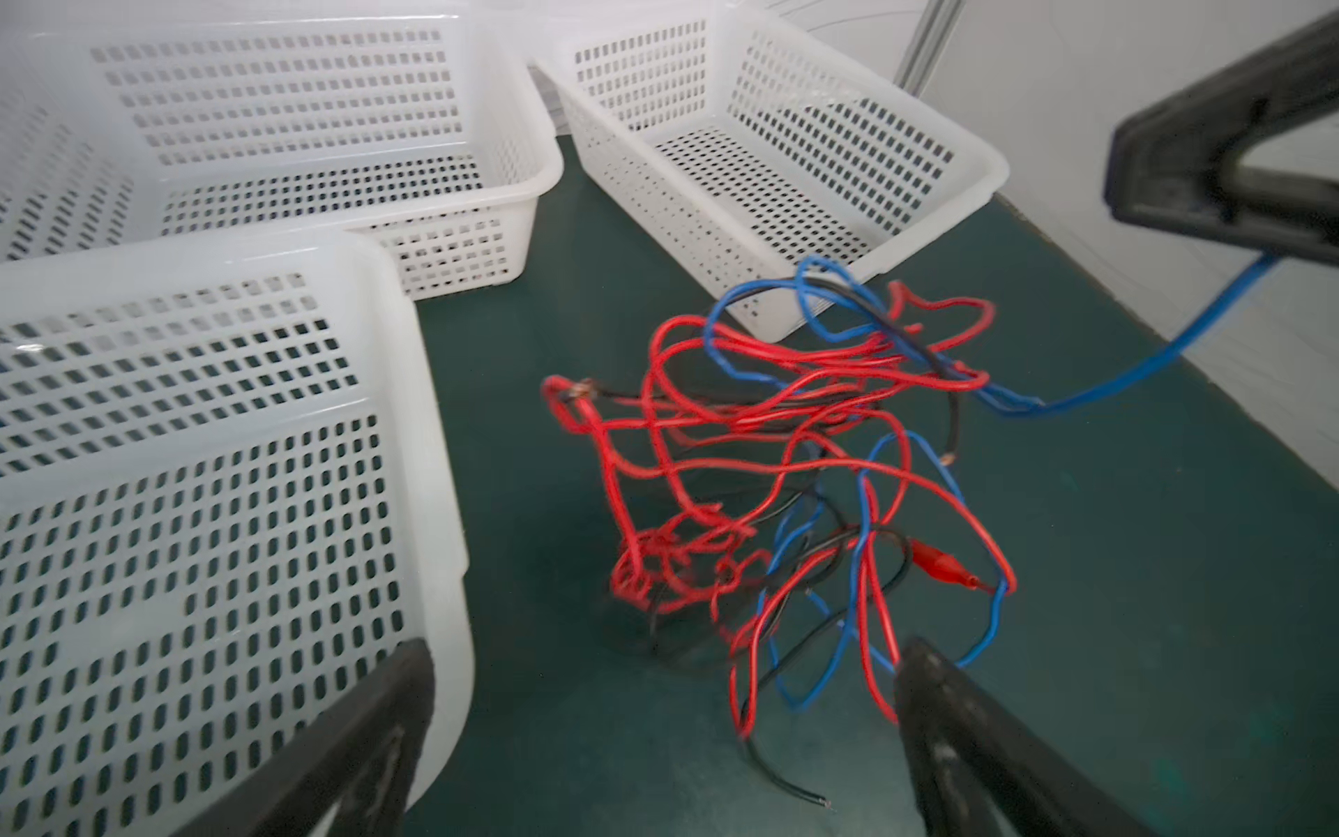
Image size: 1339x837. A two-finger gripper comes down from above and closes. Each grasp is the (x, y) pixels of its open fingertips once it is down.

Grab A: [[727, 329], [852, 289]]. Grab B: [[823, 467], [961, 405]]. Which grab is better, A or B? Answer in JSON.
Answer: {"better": "A", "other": "off_balance"}

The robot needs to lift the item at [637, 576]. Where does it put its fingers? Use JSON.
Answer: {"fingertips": [[760, 372], [852, 314]]}

